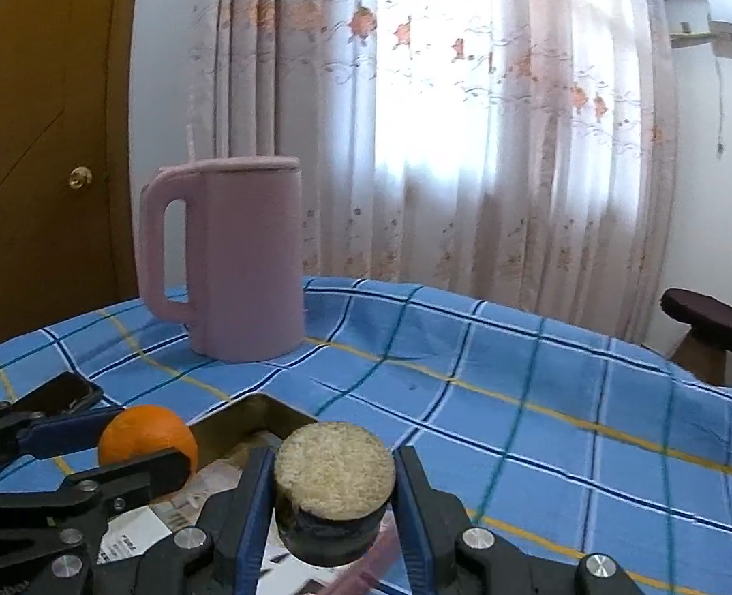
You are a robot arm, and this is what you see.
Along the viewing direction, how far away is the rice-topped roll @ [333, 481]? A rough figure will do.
10 centimeters
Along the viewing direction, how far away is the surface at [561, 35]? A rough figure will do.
124 centimeters
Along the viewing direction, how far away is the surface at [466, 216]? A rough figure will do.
133 centimeters
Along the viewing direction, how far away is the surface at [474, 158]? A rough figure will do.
129 centimeters
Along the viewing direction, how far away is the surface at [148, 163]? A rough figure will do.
91 centimeters
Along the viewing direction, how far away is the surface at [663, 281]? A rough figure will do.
199 centimeters
